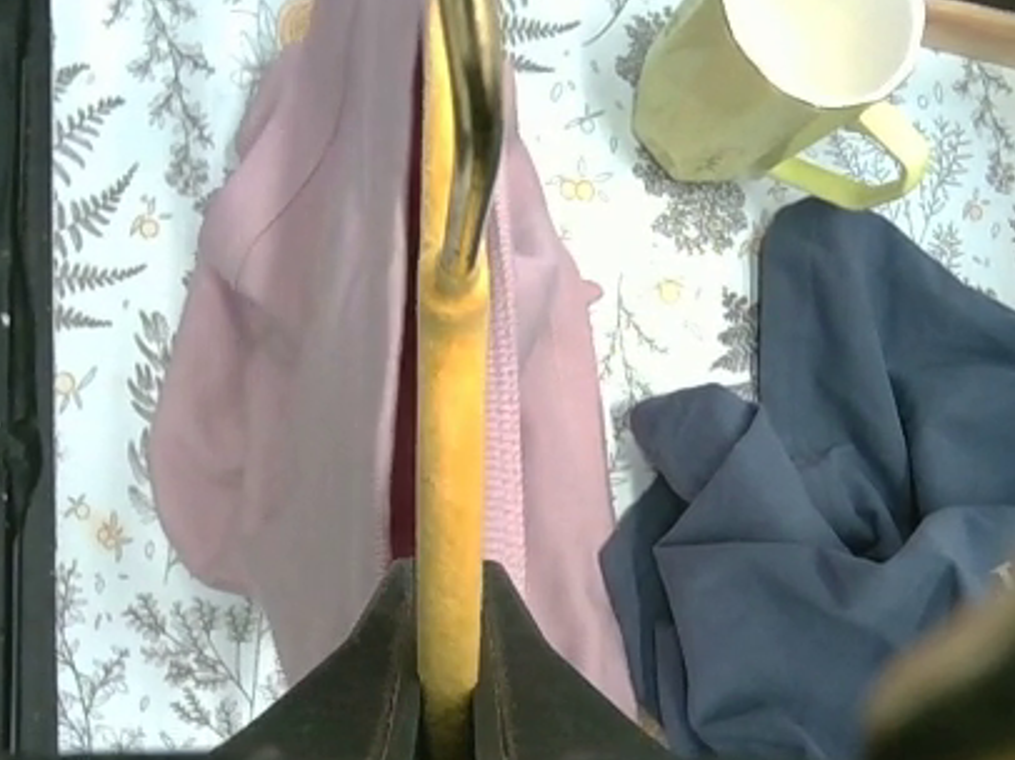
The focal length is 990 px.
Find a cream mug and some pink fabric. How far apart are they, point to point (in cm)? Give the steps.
Cream mug: pixel (791, 41), depth ~ 36.7 cm
Pink fabric: pixel (246, 401), depth ~ 37.3 cm
Difference across the image ~ 24.6 cm
Depth difference = 37.3 - 36.7 = 0.6 cm
Total distance = sqrt(difference across the image**2 + depth difference**2) = sqrt(24.6**2 + 0.6**2) = 24.6 cm
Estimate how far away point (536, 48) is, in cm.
45.4
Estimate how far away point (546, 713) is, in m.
0.09
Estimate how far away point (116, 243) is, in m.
0.41
